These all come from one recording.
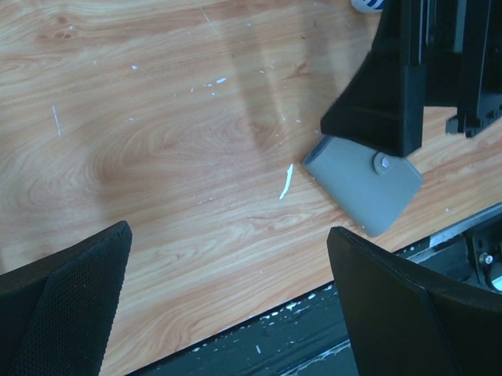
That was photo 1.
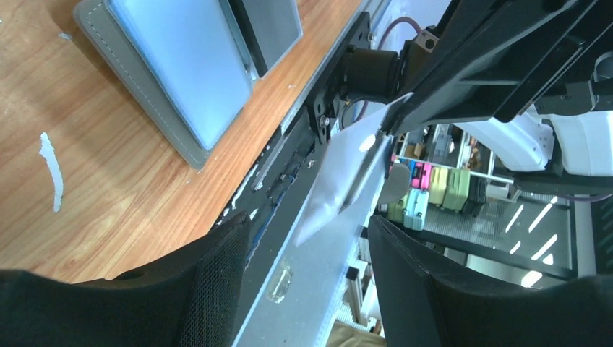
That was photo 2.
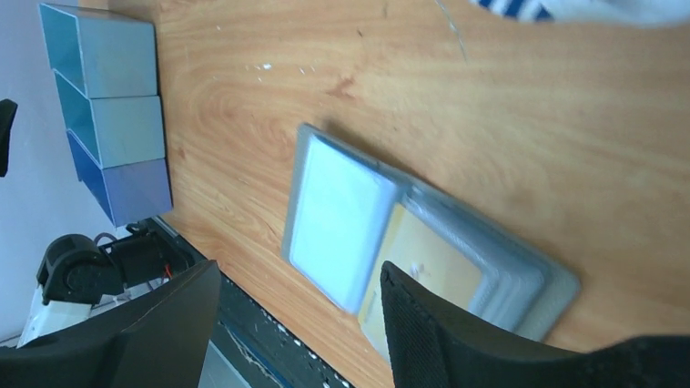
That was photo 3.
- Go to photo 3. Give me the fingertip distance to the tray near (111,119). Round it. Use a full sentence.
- The separation between the fingertips and the tray near (111,119) measures 35 centimeters.
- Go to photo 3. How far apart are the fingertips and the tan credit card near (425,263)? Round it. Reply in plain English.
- Distance from the fingertips to the tan credit card near (425,263): 6 centimeters.
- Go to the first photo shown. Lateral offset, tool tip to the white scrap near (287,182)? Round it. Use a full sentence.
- Taken left-right from the claw, the white scrap near (287,182) is located 5 centimeters right.
